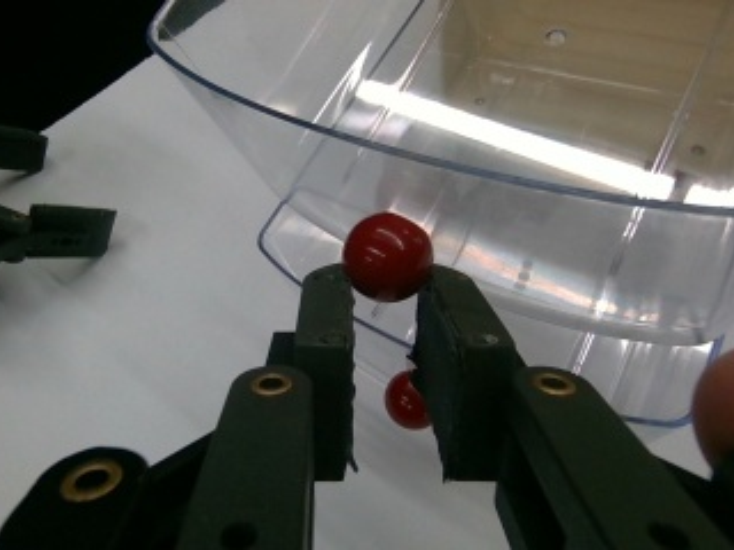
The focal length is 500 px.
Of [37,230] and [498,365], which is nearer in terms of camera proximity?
[498,365]

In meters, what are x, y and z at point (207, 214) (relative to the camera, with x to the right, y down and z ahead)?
(-0.081, -0.031, 0.249)

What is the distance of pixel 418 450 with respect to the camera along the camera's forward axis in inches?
6.66

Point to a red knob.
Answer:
[386, 253]

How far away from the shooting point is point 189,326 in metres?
0.210

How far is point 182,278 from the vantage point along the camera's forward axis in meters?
0.226

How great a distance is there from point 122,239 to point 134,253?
1.4 centimetres

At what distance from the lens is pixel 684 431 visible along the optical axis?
0.536ft

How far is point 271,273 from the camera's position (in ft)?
0.725

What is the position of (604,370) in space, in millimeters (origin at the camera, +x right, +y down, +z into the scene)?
(82, 33, 177)

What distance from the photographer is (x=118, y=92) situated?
330 mm

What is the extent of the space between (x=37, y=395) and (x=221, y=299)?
84mm

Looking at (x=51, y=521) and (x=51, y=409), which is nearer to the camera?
(x=51, y=521)

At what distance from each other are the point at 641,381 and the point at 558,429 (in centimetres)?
13.3

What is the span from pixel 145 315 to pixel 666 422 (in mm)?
204

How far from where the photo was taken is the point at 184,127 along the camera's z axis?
296mm

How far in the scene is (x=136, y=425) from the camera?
7.34 inches

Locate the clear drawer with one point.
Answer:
[567,173]
